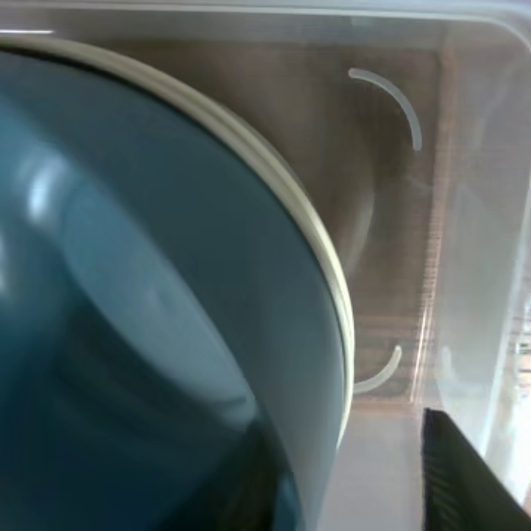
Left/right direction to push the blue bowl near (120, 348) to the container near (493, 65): right.
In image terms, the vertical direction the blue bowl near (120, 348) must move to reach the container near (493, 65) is up.
